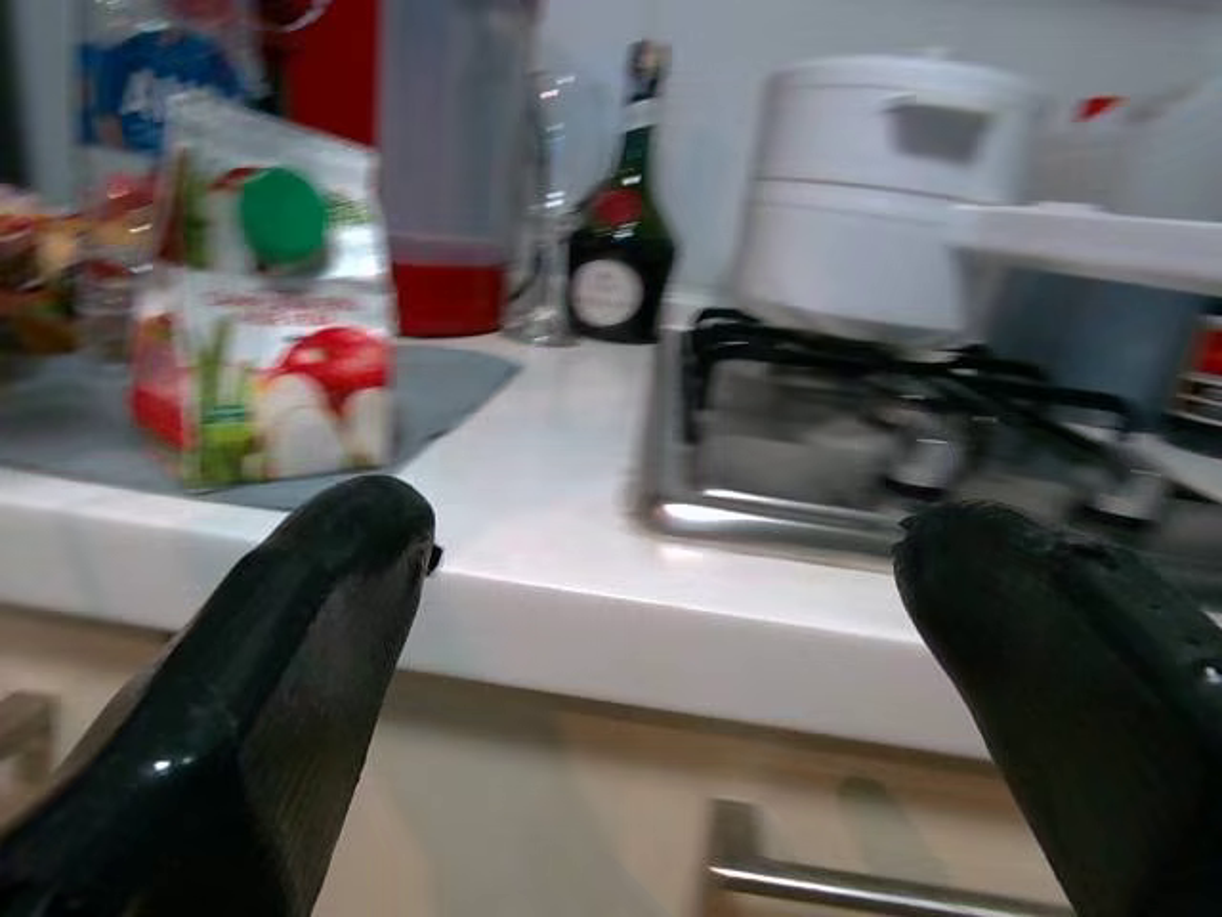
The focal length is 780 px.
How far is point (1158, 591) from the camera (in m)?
0.068
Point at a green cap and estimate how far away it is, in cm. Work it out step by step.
Pixel: (281, 209)
Opposite edges: (283, 169), (283, 264)
Size in pixels = 264 - 169 = 95 px
Real size ~ 3.2 cm
Depth = focal length * real size / size in pixels = 780 * 3.2 / 95 = 26.3 cm
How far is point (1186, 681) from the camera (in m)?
0.061
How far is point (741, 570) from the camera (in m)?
0.251
